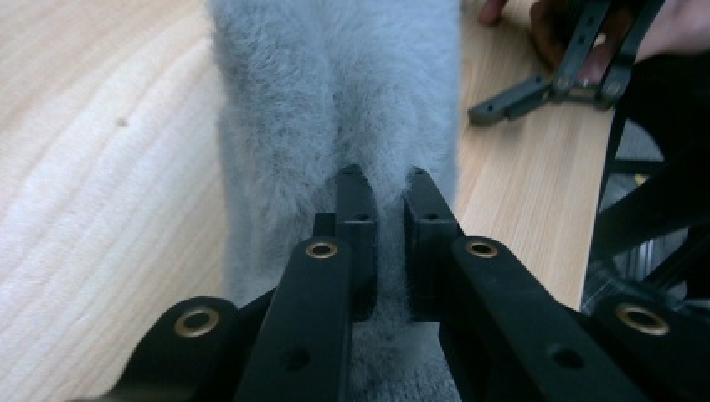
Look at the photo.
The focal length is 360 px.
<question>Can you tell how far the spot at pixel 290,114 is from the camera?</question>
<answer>121 mm</answer>
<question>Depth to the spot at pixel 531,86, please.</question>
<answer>195 mm</answer>
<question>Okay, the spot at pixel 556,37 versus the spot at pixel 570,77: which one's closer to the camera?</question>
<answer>The spot at pixel 570,77</answer>
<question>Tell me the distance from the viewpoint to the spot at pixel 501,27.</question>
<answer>270 mm</answer>
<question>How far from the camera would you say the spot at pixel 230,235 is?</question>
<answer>148 mm</answer>
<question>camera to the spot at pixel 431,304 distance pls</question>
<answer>89 mm</answer>
